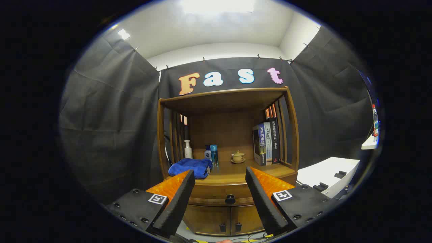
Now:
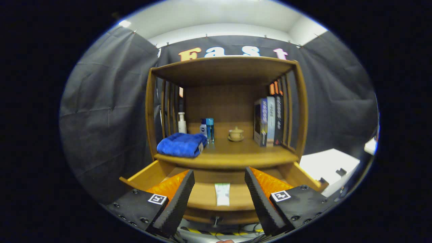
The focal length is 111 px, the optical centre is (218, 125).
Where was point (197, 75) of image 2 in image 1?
[200, 106]
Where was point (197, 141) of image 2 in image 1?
[204, 165]
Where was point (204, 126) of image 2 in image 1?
[209, 152]
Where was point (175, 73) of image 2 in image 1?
[181, 104]
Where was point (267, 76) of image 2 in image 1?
[262, 103]
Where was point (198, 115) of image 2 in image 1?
[202, 142]
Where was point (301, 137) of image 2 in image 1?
[295, 153]
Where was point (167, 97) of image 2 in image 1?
[174, 125]
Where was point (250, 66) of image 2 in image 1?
[247, 97]
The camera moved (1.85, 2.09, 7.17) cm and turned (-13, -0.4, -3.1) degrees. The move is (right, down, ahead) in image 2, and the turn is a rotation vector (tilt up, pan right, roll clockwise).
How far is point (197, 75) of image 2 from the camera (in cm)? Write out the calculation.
Match in image 1: (200, 106)
Lens distortion: too large to triangulate
Estimated depth ≈ 45.9 cm
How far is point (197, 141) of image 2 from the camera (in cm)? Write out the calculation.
Match in image 1: (204, 165)
Lens distortion: too large to triangulate
Estimated depth ≈ 42.9 cm
